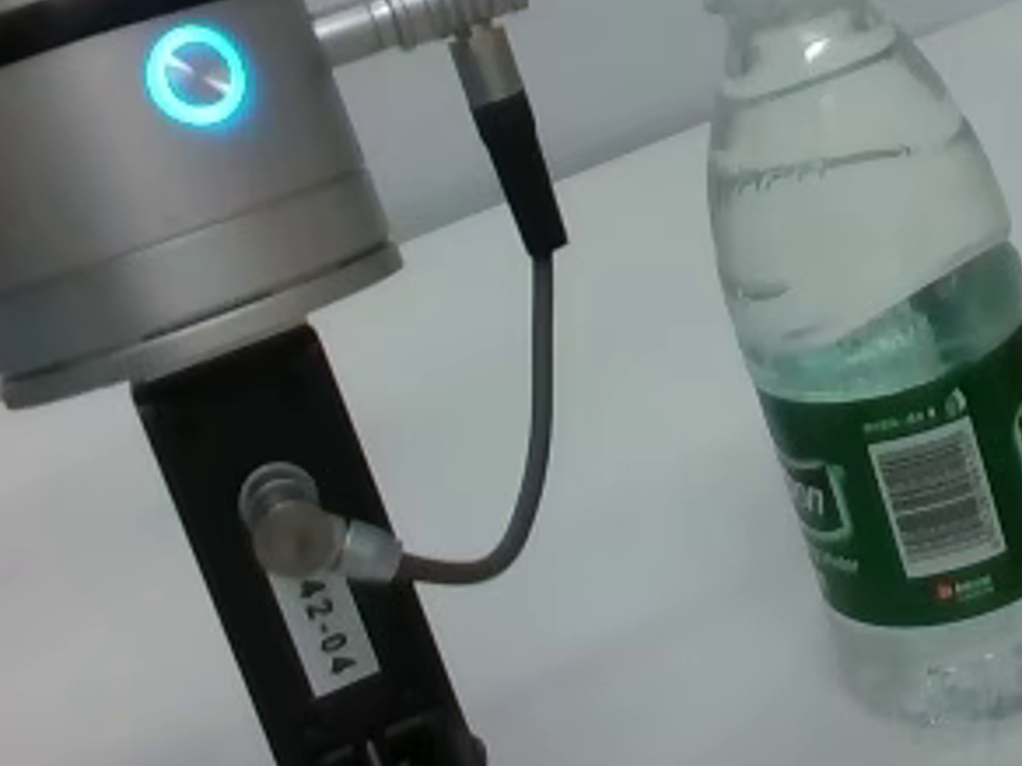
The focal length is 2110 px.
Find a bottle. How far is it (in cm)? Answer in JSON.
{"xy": [890, 376], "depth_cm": 40.9}
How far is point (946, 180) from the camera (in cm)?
40.9
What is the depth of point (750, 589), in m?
0.527
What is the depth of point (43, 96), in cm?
26.1
